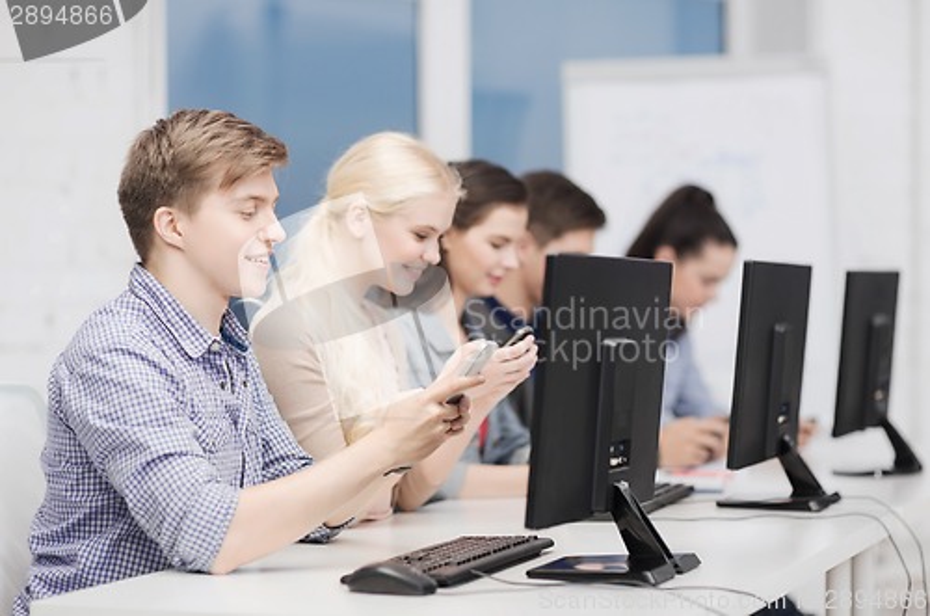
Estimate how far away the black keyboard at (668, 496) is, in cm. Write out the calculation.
Edge pixels: (642, 507), (693, 486)
Physical size ≈ 10.7 cm
Apparent size = √((693 − 642)² + (507 − 486)²) = 55 px
Focal length ≈ 2450 px
Depth = focal length × physical size ÷ apparent size = 2450 × 10.7 ÷ 55 = 476.6 cm
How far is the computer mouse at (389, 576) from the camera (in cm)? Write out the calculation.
Edge pixels: (340, 581), (437, 584)
Physical size ≈ 12.3 cm
Apparent size = √((437 − 340)² + (584 − 581)²) = 97 px
Depth = focal length × physical size ÷ apparent size = 2450 × 12.3 ÷ 97 = 310.7 cm
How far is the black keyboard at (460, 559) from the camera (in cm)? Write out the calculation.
Edge pixels: (341, 582), (553, 542)
Physical size ≈ 30.2 cm
Apparent size = √((553 − 341)² + (582 − 542)²) = 216 px
Depth = focal length × physical size ÷ apparent size = 2450 × 30.2 ÷ 216 = 342.5 cm
